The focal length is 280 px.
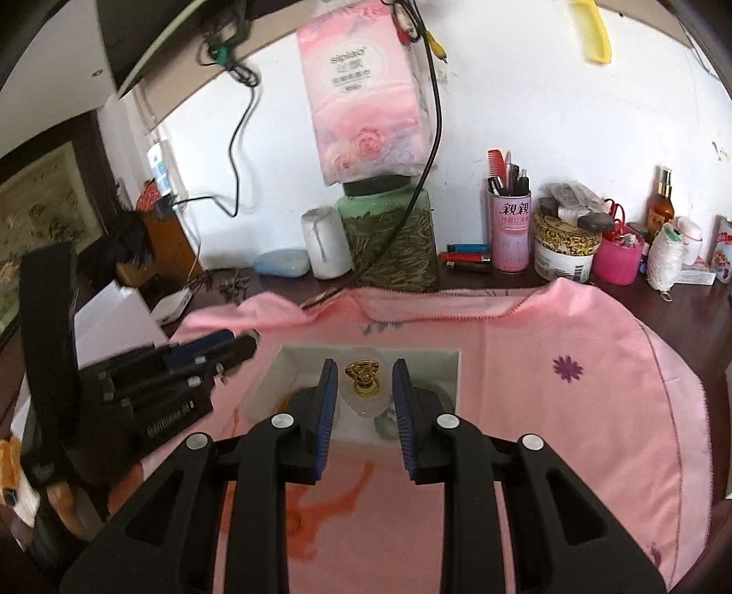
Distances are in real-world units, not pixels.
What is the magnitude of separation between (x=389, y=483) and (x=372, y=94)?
0.380 metres

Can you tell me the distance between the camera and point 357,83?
0.813 feet

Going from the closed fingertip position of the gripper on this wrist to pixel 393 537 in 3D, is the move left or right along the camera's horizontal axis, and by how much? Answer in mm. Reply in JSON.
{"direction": "right", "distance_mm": 21}

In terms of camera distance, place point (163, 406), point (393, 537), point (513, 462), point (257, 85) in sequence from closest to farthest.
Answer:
point (513, 462) → point (163, 406) → point (393, 537) → point (257, 85)

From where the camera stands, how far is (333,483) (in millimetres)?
199

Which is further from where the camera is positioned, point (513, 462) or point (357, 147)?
point (357, 147)

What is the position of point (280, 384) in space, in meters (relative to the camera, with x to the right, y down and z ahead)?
(-0.088, 0.091, 0.279)

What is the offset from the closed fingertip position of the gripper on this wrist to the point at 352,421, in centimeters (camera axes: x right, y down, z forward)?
(-1.2, 7.9, 12.0)

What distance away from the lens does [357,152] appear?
0.288 metres

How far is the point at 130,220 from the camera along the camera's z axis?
176.2 cm

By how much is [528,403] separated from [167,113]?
0.823m

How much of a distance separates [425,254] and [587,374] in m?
0.237

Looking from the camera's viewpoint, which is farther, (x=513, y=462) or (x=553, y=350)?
(x=553, y=350)

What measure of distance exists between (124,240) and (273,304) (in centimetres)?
238.3

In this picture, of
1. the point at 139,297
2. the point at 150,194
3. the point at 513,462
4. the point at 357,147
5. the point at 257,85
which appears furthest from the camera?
the point at 150,194

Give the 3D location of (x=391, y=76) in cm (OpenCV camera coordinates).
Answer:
(3.1, -24.2, 23.4)

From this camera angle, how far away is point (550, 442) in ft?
0.569

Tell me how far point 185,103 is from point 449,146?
0.558m

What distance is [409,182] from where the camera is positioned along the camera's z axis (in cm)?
30.2

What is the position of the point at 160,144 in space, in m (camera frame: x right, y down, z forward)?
(-0.486, -0.371, 0.464)

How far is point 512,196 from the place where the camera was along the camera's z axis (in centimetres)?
32.4

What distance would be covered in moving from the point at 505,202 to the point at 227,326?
44.8cm

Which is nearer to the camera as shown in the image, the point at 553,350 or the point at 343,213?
the point at 553,350

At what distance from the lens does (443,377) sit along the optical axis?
251 millimetres

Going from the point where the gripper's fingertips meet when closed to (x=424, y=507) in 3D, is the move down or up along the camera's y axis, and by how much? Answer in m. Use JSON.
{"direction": "down", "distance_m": 0.121}

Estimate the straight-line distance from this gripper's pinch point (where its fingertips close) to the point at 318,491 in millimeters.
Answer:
147

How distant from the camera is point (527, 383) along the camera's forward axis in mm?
228
